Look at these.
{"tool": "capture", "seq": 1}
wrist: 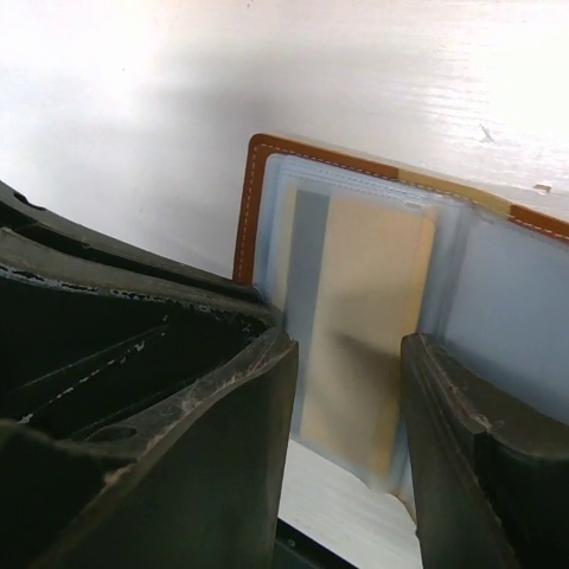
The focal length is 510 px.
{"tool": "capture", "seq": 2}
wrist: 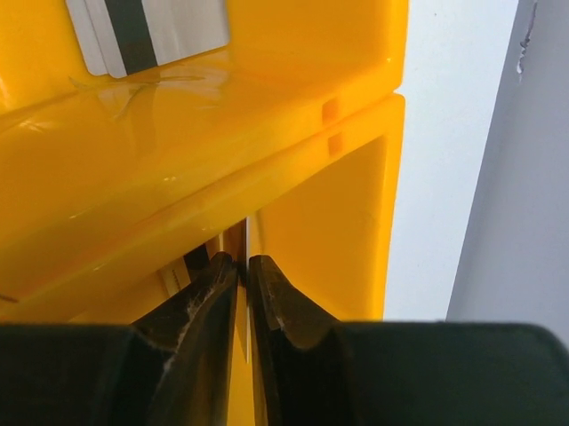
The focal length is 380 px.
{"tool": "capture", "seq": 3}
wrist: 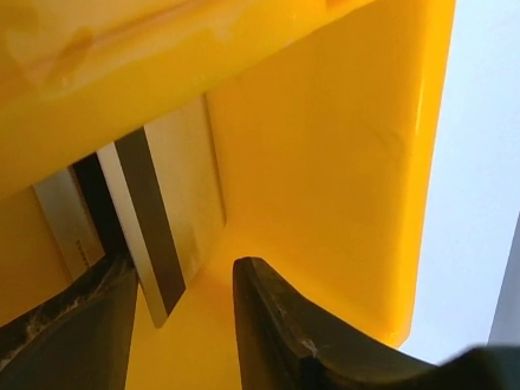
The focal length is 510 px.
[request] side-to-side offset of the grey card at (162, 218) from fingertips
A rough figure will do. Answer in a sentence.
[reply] The horizontal offset in the image from the tool tip to the grey card at (162, 218) is 6 mm left.
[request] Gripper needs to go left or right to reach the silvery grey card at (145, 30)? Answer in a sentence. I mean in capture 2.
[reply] Measured against the claw, the silvery grey card at (145, 30) lies left.
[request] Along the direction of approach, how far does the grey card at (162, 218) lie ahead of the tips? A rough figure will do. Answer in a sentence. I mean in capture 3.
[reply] The forward offset of the grey card at (162, 218) from the gripper's fingertips along the tool axis is 8 mm.
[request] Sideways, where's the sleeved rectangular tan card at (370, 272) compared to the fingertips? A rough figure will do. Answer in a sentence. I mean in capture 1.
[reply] The arm's lateral step to align the jaws with the sleeved rectangular tan card at (370, 272) is 7 mm right.
